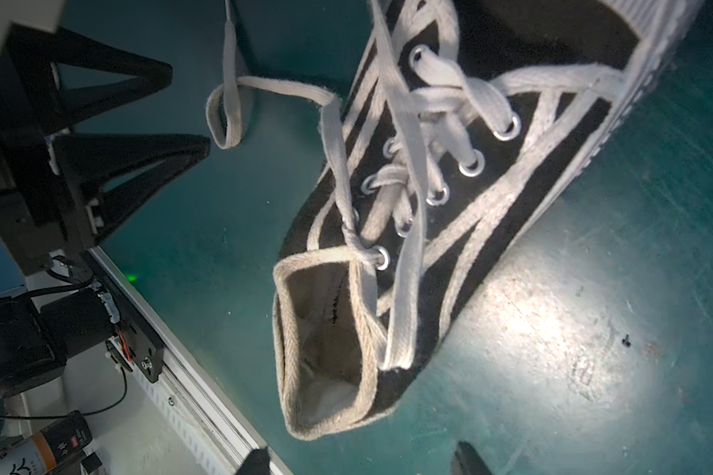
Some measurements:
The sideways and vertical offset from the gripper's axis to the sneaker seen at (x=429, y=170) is 3 centimetres right and 4 centimetres up.
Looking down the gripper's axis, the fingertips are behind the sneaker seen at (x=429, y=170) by 7 centimetres.
